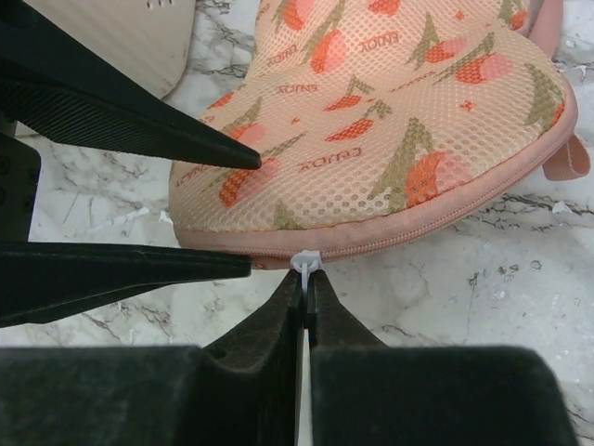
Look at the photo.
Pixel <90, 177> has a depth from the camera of 0.360 m.
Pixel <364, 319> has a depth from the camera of 0.252 m.
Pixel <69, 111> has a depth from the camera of 0.112 m.
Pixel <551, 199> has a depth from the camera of 0.228 m.
